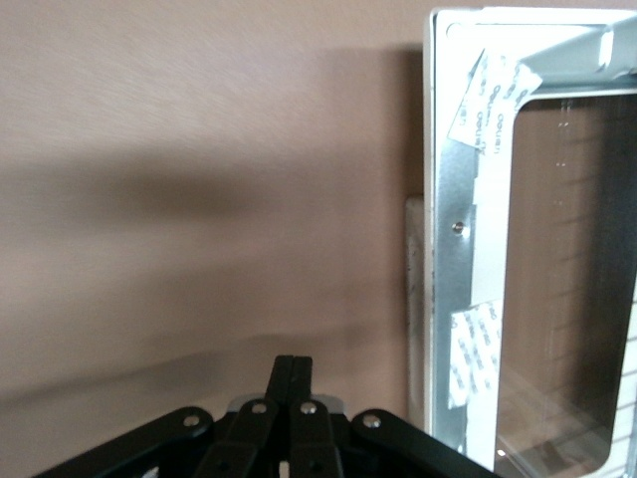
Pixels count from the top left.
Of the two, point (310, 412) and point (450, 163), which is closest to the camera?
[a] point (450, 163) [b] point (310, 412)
b
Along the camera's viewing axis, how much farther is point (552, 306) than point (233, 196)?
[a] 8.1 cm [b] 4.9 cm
a
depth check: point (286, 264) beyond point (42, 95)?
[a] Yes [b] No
a
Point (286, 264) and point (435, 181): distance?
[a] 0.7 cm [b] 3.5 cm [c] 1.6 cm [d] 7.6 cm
d
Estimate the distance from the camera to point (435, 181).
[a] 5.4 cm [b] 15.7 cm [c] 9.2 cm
b
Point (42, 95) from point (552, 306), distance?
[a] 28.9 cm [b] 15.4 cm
a
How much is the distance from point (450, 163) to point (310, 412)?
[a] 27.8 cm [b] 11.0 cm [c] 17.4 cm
b
